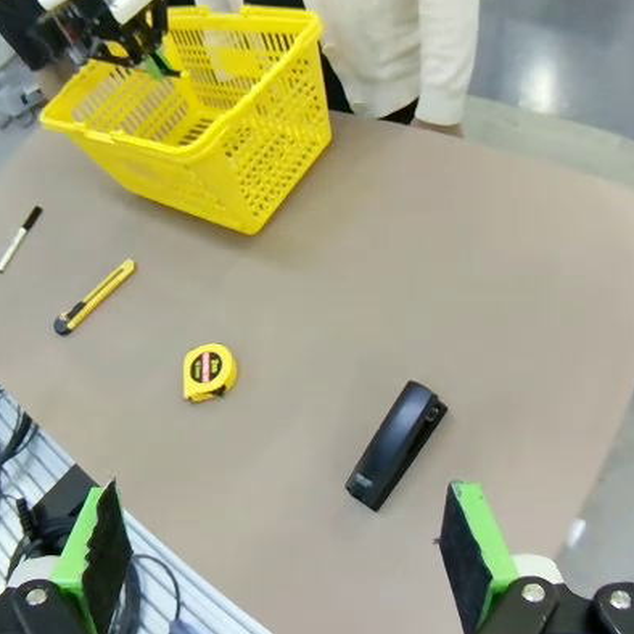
Question: What would the black stapler measure tip to tip (mm)?
Answer: 112 millimetres

Question: Let me know the depth of the black stapler. Measure in mm.
Answer: 490 millimetres

Question: Where along the depth axis is the yellow basket, counting from the camera (mm)?
Answer: 571 millimetres

